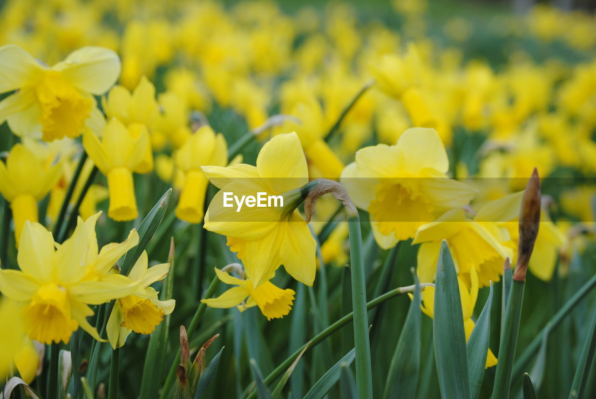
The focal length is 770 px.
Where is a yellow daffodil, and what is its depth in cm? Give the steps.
Pixel: (268, 222)
Endpoints: (263, 146), (273, 274)
Apparent span = sqrt((273 - 263)**2 + (274 - 146)**2) = 128 px
True span ~ 6.2 cm
Depth = focal length * true span / apparent span = 770 * 6.2 / 128 = 37.3 cm
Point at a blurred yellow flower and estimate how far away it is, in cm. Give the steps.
Pixel: (118, 164)
Endpoints: (114, 118), (123, 219)
Apparent span = sqrt((123 - 114)**2 + (219 - 118)**2) = 101 px
True span ~ 6.0 cm
Depth = focal length * true span / apparent span = 770 * 6.0 / 101 = 45.7 cm
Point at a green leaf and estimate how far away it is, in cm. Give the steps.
Pixel: (146, 232)
Endpoints: (123, 274), (170, 188)
Apparent span = sqrt((170 - 123)**2 + (274 - 188)**2) = 98 px
True span ~ 4.8 cm
Depth = focal length * true span / apparent span = 770 * 4.8 / 98 = 37.7 cm
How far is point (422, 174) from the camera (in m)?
0.421
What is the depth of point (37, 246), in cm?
34.0
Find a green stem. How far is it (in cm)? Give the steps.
Pixel: (69, 194)
Endpoints: (54, 236), (84, 151)
Apparent span = sqrt((84 - 54)**2 + (236 - 151)**2) = 90 px
True span ~ 5.3 cm
Depth = focal length * true span / apparent span = 770 * 5.3 / 90 = 45.3 cm
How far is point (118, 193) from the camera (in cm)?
45.1
